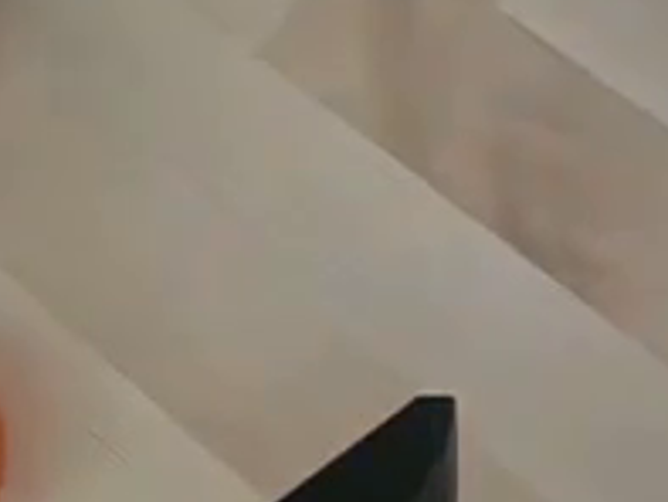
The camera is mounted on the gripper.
Q: Estimate depth: point (x=103, y=59). In centimeters, please. Round it.
A: ~33 cm.
Q: Is it point (x=188, y=198) or point (x=605, y=479) that's closer to the camera?
A: Point (x=605, y=479).
Q: Measure how far point (x=103, y=59) and point (x=605, y=479) are from each other. In centimeters, please. Round it.
A: ~18 cm.
Q: What is the distance between the camera and point (x=296, y=15) (centimeters)? Round it.
A: ~31 cm.
Q: Camera-to-point (x=310, y=72) range (centimeters)? Round it.
A: ~30 cm.
Q: Any idea how far point (x=513, y=174) is from point (x=330, y=100) (centimeters)? Round it.
A: ~5 cm.
